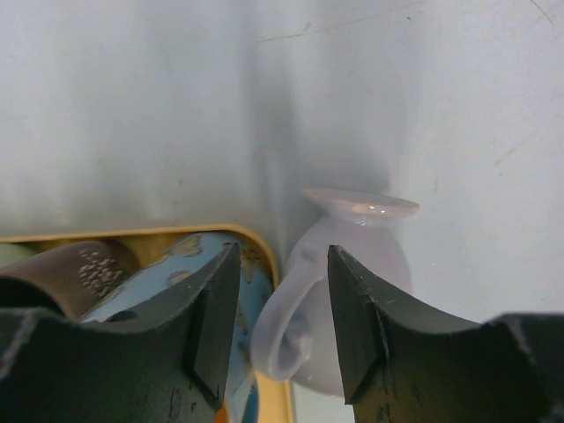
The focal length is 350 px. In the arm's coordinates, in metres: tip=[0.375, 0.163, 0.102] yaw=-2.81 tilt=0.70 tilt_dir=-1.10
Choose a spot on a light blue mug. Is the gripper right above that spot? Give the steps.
Light blue mug: at (182, 259)
Going straight down, the gripper lands at: (299, 214)
Error right in the picture ≈ -0.059 m
Error up in the picture ≈ -0.015 m
Picture right, in the arm's axes = (cos(yaw), sin(yaw)) = (cos(-2.81), sin(-2.81)) = (-0.946, -0.326)
Picture up, in the arm's axes = (-sin(yaw), cos(yaw)) = (0.326, -0.946)
Move = error right × picture right + error up × picture up = -0.059 × (-0.946, -0.326) + (-0.015) × (0.326, -0.946) = (0.051, 0.033) m
New position = tip + move = (0.375, 0.163) + (0.051, 0.033) = (0.426, 0.196) m
Length of the move = √(0.051² + 0.033²) = 0.061 m
Lined up (within 0.02 m)? 0.061 ≥ 0.02, so no
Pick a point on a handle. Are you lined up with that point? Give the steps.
Handle: at (283, 341)
Going straight down, the gripper lands at: (299, 214)
Error right in the picture ≈ -0.002 m
Error up in the picture ≈ -0.045 m
Picture right, in the arm's axes = (cos(yaw), sin(yaw)) = (cos(-2.81), sin(-2.81)) = (-0.946, -0.326)
Picture up, in the arm's axes = (-sin(yaw), cos(yaw)) = (0.326, -0.946)
Move = error right × picture right + error up × picture up = -0.002 × (-0.946, -0.326) + (-0.045) × (0.326, -0.946) = (-0.013, 0.043) m
New position = tip + move = (0.375, 0.163) + (-0.013, 0.043) = (0.362, 0.206) m
Length of the move = √((-0.013)² + 0.043²) = 0.045 m
Lined up (within 0.02 m)? 0.045 ≥ 0.02, so no
